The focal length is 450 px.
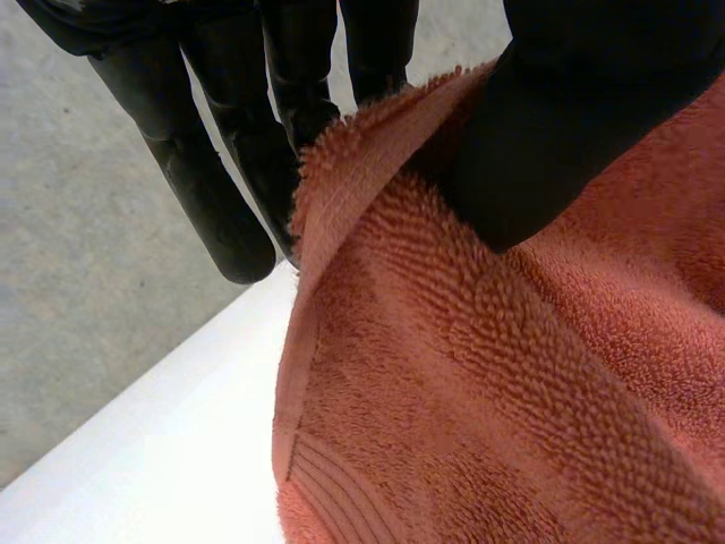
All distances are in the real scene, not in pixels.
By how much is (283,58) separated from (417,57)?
693 mm

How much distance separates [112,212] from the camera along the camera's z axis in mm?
572

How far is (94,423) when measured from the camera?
0.574 metres

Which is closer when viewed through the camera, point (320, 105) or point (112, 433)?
point (320, 105)

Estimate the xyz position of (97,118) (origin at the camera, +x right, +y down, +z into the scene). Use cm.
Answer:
(-33.0, -19.6, 54.8)

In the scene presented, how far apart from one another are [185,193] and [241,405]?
12.92 inches

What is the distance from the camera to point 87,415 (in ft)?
1.954

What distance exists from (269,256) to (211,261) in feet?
1.812

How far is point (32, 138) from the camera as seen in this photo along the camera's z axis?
521mm

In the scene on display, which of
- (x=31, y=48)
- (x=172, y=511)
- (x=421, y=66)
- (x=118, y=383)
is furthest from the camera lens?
(x=421, y=66)

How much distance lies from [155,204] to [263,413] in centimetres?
36.1

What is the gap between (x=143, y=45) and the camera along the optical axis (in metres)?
0.099

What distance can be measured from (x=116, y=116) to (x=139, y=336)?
29.0cm

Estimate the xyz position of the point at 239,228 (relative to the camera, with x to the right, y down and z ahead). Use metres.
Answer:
(-0.033, -0.013, 0.119)

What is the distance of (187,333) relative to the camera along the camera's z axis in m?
0.640

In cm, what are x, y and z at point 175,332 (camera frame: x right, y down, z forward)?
(-26.9, 8.1, 63.3)

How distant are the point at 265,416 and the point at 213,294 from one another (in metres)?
0.323

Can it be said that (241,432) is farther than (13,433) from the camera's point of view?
No

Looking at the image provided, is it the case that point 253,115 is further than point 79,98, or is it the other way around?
point 79,98

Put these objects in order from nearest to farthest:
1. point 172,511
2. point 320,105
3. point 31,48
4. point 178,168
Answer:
1. point 178,168
2. point 320,105
3. point 172,511
4. point 31,48

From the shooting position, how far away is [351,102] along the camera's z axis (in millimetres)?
701

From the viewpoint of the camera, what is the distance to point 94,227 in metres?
0.565

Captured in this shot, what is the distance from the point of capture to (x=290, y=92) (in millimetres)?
140
